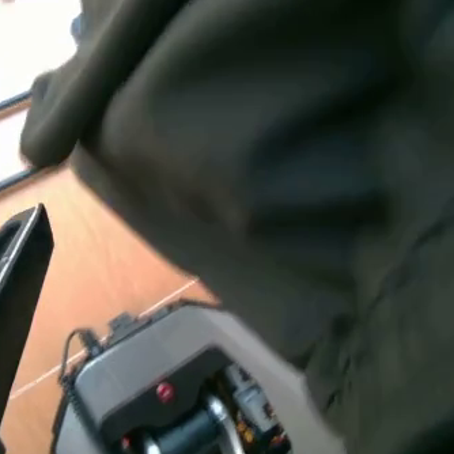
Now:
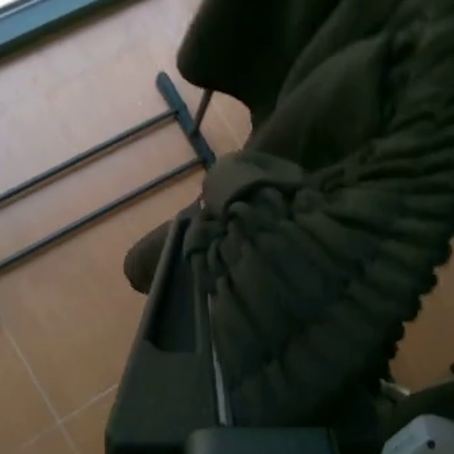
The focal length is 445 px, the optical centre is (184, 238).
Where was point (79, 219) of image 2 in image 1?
out of view
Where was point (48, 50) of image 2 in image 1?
out of view
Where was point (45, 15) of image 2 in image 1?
out of view
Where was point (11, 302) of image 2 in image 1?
out of view
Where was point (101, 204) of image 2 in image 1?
out of view
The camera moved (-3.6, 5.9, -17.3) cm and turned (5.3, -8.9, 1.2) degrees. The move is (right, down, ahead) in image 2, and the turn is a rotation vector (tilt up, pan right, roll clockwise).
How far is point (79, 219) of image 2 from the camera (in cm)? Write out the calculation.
Match in image 1: out of view, so can't triangulate
Estimated depth ≈ 121.5 cm
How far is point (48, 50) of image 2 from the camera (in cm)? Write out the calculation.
Match in image 1: out of view, so can't triangulate
Estimated depth ≈ 128.7 cm
